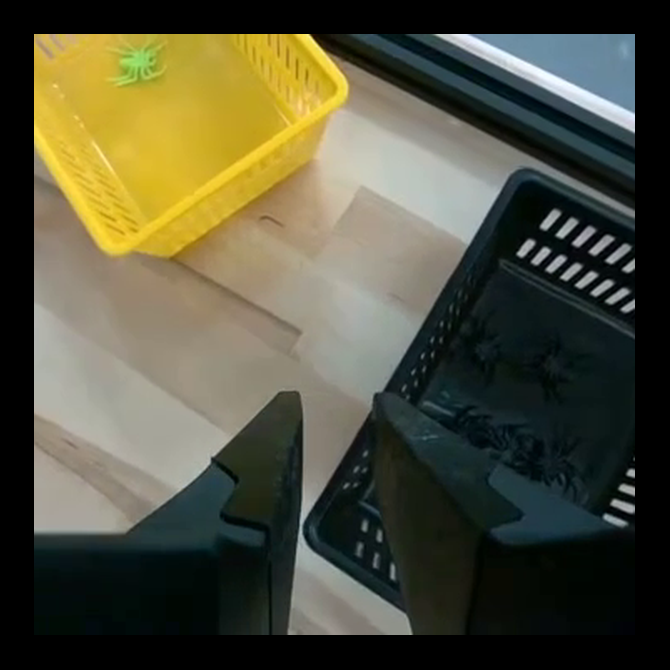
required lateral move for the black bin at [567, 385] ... right
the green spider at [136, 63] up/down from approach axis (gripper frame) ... 9 cm up
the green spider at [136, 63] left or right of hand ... left
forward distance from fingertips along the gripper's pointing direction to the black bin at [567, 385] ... 11 cm
